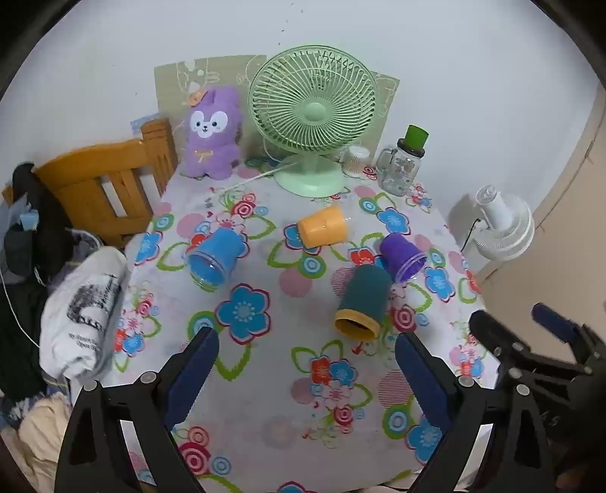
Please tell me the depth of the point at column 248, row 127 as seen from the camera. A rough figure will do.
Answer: about 0.51 m
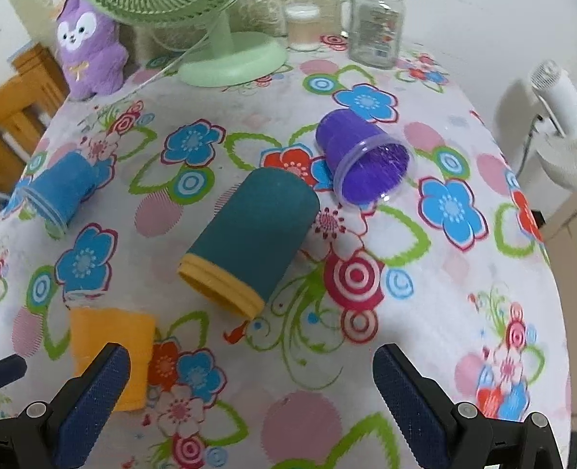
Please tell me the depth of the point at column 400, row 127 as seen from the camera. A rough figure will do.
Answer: about 0.32 m
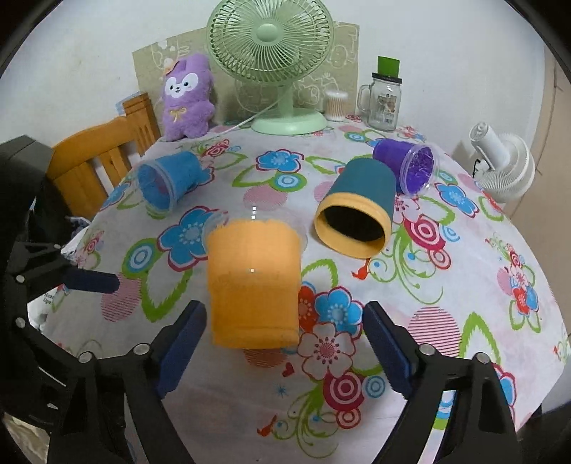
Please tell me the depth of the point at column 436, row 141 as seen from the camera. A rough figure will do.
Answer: about 0.58 m
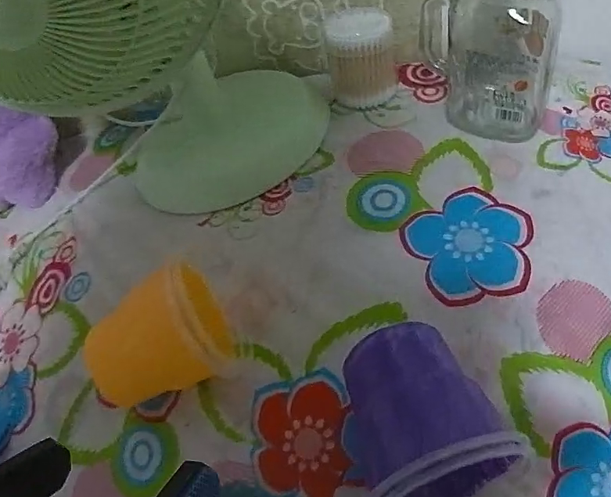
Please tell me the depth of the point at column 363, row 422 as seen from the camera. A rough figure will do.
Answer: about 0.19 m
